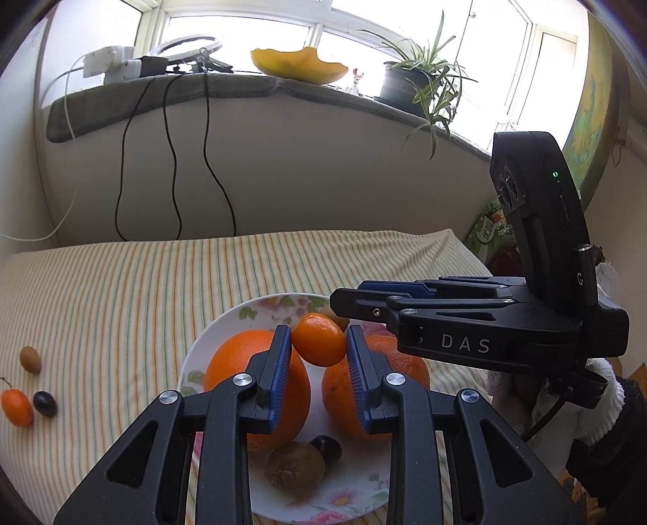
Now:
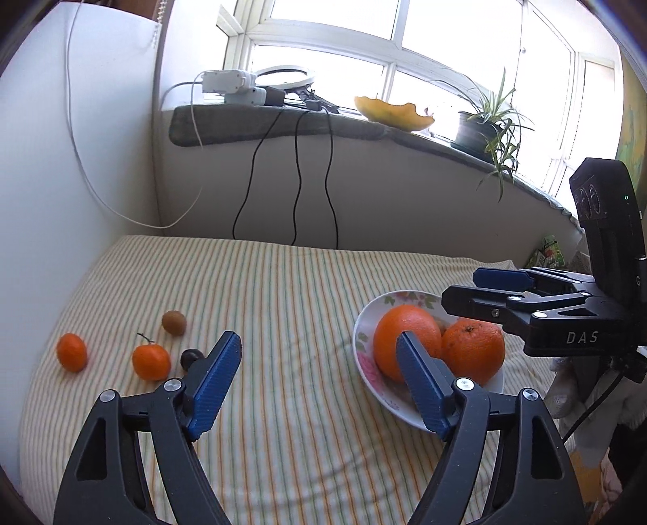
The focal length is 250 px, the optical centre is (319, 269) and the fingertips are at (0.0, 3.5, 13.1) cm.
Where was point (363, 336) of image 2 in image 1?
[198, 375]
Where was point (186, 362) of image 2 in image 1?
[39, 408]
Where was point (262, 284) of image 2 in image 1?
[108, 300]
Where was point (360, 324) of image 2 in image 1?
[193, 360]
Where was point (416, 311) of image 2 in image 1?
[263, 338]
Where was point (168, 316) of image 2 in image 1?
[22, 353]
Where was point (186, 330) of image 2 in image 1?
[42, 368]
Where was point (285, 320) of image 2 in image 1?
[125, 349]
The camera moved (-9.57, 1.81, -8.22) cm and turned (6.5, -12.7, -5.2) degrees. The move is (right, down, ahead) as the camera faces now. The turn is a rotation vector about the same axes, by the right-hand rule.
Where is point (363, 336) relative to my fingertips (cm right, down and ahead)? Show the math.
Same point in image 1: (198, 375)
Lens distortion: too large to triangulate
Depth by eye ≈ 22.8 cm
Right of the camera ≈ 4.2 cm
Down from the camera ≈ 6.3 cm
From the fingertips = (right, down, depth) − fingertips = (4.2, 6.3, 22.8) − (0.0, 3.5, 13.1) = (4.2, 2.8, 9.7) cm
Would the fingertips close on that exact spot? no
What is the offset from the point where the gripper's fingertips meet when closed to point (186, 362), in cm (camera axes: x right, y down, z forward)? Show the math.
Same point in image 1: (39, 408)
Lens distortion: too large to triangulate
Depth by eye ≈ 18.6 cm
Right of the camera ≈ -11.7 cm
Down from the camera ≈ 8.2 cm
From the fingertips = (right, down, depth) − fingertips = (-11.7, 8.2, 18.6) − (0.0, 3.5, 13.1) = (-11.7, 4.7, 5.5) cm
Would the fingertips close on that exact spot? no
